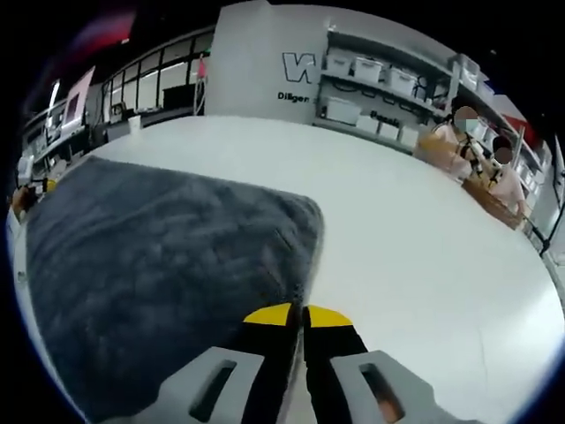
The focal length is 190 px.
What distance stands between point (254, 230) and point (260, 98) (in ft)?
9.07

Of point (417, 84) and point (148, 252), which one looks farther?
point (417, 84)

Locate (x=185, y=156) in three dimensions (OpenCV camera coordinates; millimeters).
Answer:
(-217, -128, 320)

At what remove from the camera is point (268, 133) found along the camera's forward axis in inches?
21.91

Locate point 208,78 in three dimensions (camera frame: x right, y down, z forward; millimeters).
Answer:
(-1317, -2228, 2086)

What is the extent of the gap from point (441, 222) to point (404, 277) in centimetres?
20.4

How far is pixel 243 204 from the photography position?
0.20 m

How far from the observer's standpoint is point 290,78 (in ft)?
6.64

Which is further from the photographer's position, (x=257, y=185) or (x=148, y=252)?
(x=257, y=185)

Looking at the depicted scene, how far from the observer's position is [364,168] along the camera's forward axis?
1.334ft

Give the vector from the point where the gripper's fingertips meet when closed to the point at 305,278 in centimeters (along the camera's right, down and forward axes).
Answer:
(-0.1, -1.1, 0.8)

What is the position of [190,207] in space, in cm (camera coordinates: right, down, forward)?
(-11.4, -1.4, 18.6)

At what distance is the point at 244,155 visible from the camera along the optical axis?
13.66 inches

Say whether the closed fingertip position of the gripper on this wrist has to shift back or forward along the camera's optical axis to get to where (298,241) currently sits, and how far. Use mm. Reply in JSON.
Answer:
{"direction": "forward", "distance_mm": 40}

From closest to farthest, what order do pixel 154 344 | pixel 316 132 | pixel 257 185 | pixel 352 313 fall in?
pixel 154 344 → pixel 352 313 → pixel 257 185 → pixel 316 132

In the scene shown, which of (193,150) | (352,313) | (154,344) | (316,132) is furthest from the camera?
(316,132)

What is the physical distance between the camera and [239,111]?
2.42m

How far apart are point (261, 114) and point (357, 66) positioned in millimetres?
1536

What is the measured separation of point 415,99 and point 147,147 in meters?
2.24

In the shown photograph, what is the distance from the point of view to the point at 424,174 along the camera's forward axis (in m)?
0.54

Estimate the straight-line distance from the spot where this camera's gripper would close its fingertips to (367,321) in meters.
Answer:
0.05

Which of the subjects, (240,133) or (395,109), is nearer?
(240,133)

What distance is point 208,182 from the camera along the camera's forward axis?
0.771 feet

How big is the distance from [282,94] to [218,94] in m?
1.05

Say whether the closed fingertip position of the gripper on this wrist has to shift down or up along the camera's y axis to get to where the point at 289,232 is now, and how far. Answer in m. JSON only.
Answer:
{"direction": "up", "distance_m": 0.043}

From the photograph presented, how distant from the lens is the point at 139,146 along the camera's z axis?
384 millimetres

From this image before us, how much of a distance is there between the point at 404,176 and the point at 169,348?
56.7cm
